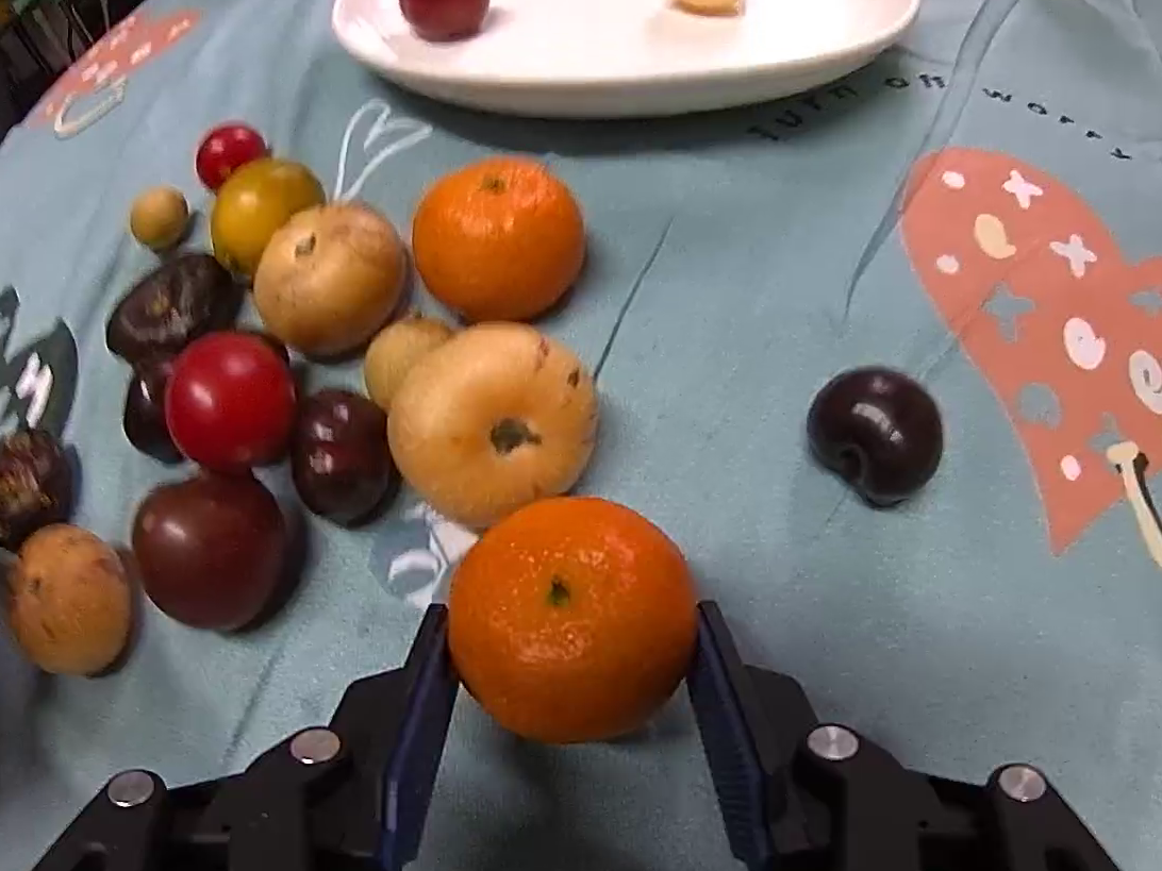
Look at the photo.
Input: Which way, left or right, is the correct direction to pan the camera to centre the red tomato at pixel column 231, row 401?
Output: left
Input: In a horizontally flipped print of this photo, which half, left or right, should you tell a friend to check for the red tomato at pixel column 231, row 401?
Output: right
